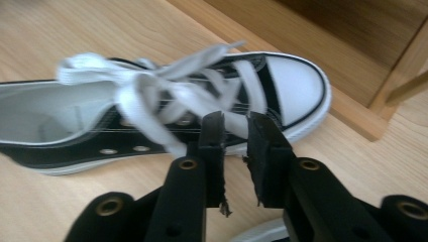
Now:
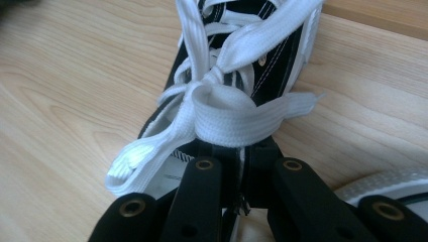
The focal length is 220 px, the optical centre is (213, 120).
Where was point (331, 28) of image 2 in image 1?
hidden
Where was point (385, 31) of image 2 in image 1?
hidden
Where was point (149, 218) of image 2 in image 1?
on the gripper
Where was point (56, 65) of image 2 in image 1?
[42, 49]
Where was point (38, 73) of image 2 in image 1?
[20, 50]
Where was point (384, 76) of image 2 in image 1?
[317, 142]
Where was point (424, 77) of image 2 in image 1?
[342, 151]
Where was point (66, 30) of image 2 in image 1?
[64, 22]
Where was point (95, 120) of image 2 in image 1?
hidden
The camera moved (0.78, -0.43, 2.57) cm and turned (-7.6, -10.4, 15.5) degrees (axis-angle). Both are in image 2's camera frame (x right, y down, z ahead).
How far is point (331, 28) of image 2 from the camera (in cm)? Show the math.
Same point in image 1: hidden, so can't triangulate
Estimated depth ≈ 16.3 cm
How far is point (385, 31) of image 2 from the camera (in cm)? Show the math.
Same point in image 1: hidden, so can't triangulate
Estimated depth ≈ 15.4 cm
